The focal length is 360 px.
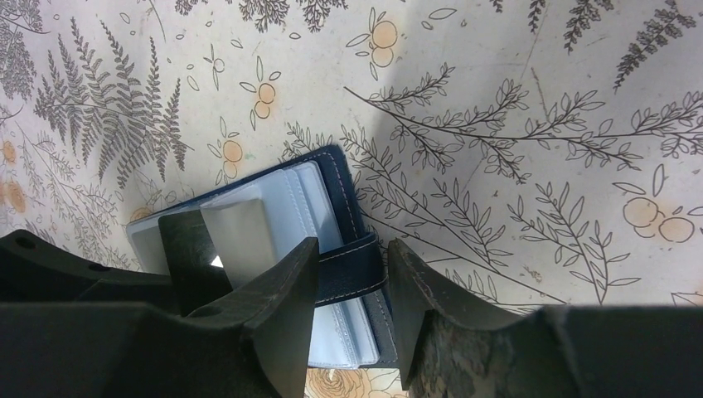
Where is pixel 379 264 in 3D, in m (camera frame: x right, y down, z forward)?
(0.010, 0.025, 0.150)

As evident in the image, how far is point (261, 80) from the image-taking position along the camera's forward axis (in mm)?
164

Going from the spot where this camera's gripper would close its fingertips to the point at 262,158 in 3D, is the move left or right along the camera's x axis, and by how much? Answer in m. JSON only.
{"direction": "left", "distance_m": 0.044}

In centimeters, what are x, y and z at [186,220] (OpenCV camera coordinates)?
(-8.3, 0.8, 17.7)

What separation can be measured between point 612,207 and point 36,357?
0.457 feet

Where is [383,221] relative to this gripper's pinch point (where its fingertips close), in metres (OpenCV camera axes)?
(0.013, -0.010, 0.003)

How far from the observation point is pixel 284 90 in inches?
6.29

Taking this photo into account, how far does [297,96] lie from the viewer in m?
0.157

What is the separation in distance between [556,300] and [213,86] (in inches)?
7.00

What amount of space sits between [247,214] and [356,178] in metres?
0.055

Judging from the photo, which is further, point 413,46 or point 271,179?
point 271,179

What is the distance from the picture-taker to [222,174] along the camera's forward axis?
0.617 ft

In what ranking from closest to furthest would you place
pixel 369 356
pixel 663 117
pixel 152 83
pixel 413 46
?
pixel 663 117 → pixel 413 46 → pixel 369 356 → pixel 152 83

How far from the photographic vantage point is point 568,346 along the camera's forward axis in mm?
31

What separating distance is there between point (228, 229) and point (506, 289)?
0.125 m

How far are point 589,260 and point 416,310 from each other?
7.6cm

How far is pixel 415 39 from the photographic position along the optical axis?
13.0 cm

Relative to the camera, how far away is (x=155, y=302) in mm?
182

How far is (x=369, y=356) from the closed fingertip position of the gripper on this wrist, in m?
0.053

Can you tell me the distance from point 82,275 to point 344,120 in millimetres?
146

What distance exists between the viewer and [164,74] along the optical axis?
19.1cm

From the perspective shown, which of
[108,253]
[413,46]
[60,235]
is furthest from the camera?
[60,235]

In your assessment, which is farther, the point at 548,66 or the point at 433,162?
the point at 433,162

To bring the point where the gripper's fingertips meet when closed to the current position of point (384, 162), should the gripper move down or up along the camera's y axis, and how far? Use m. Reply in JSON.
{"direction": "up", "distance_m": 0.035}

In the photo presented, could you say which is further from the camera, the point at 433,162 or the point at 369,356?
the point at 369,356

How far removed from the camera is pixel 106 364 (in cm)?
3.1

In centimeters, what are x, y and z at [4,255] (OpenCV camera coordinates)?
(-15.8, 2.4, 16.0)
